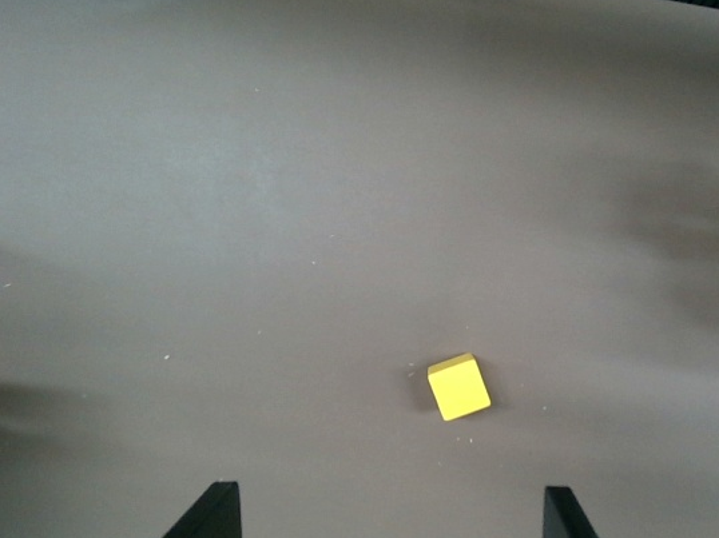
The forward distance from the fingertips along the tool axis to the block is three hundred thirty-nine millimetres.
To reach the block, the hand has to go right.
